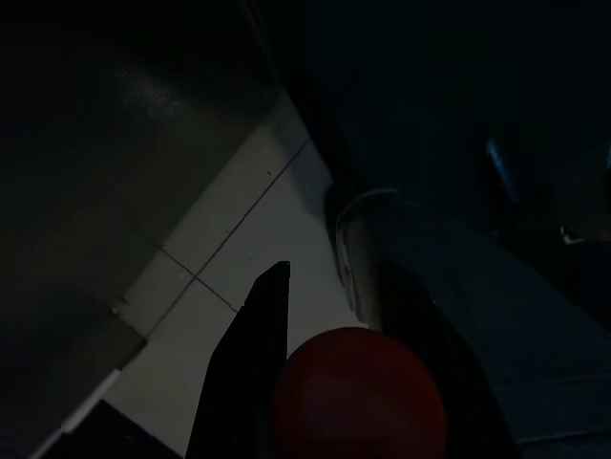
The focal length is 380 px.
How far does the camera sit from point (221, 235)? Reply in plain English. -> Somewhere near 62.9 cm.
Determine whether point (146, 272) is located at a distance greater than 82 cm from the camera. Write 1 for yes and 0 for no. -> 0
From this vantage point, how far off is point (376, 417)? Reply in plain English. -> Maybe 6.0 cm.
